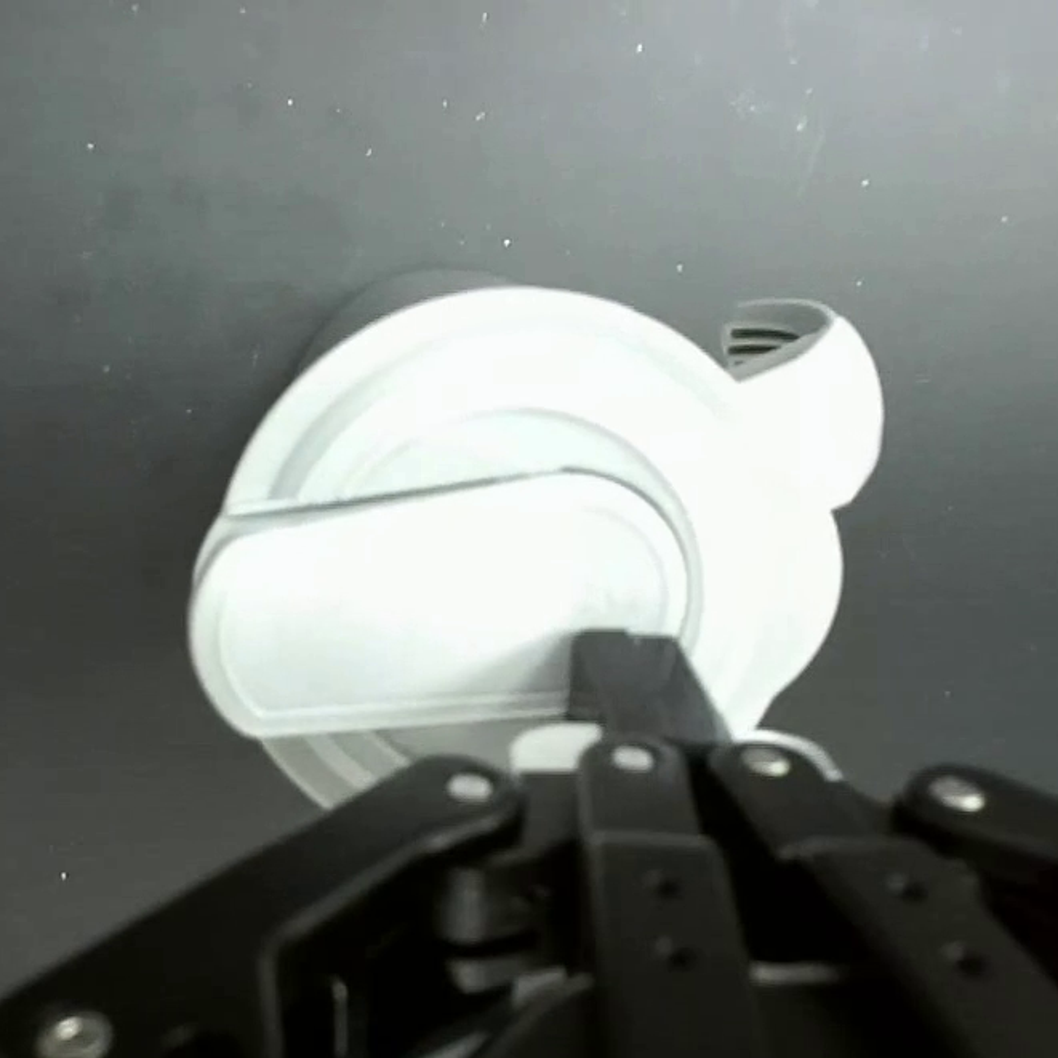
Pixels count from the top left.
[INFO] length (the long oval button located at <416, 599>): 0.073 meters.
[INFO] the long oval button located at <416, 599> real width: 0.035 meters.
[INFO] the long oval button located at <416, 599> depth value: 0.170 meters.
